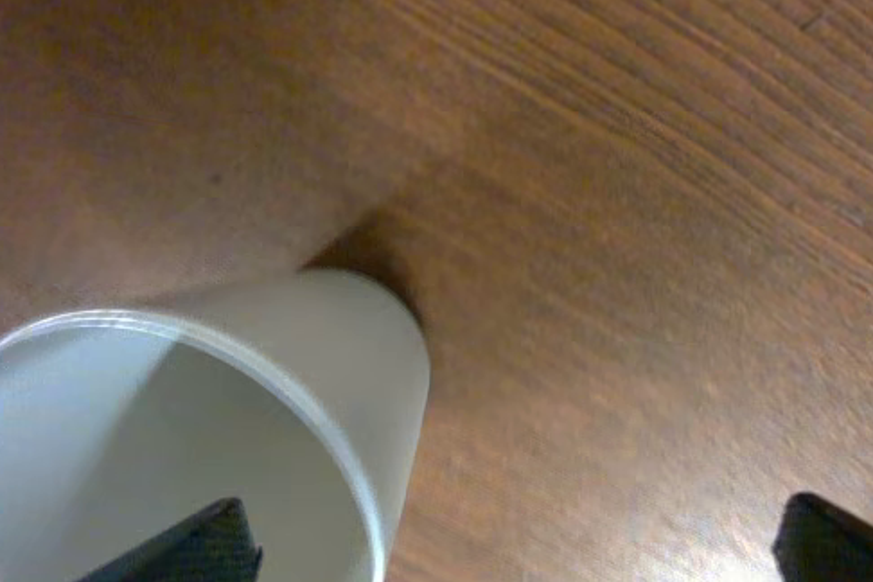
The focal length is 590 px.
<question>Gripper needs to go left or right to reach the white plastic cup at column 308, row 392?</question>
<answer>Left.</answer>
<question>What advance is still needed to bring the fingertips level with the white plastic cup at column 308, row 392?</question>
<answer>9 millimetres.</answer>
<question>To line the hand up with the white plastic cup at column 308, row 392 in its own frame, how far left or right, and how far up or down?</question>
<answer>Left 34 millimetres / up 20 millimetres.</answer>
